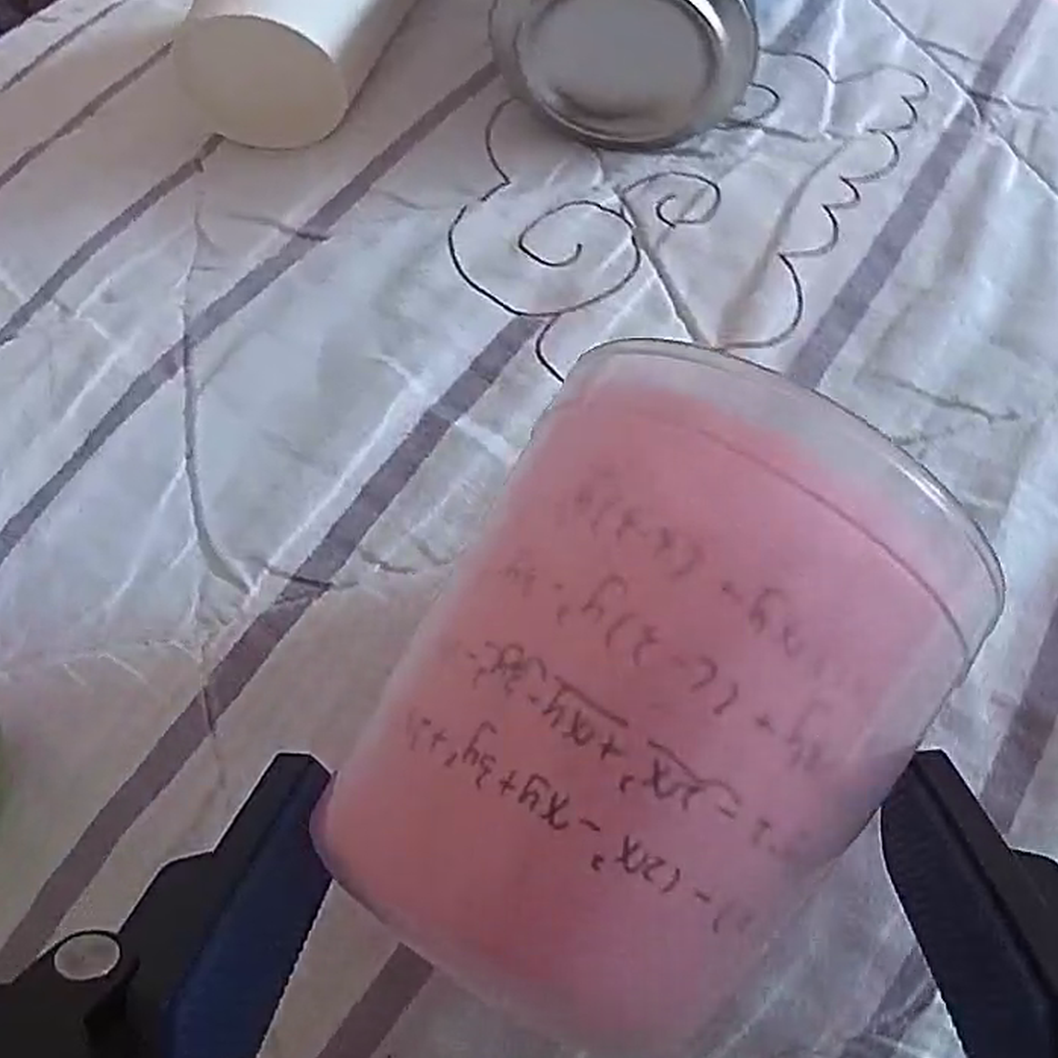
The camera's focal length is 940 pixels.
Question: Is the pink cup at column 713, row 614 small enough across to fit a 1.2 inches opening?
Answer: no

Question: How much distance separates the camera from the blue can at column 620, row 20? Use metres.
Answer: 0.195 metres

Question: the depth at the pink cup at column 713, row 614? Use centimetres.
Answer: 9.2 centimetres

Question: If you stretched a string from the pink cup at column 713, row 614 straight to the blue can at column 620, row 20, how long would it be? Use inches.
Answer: 6.4 inches

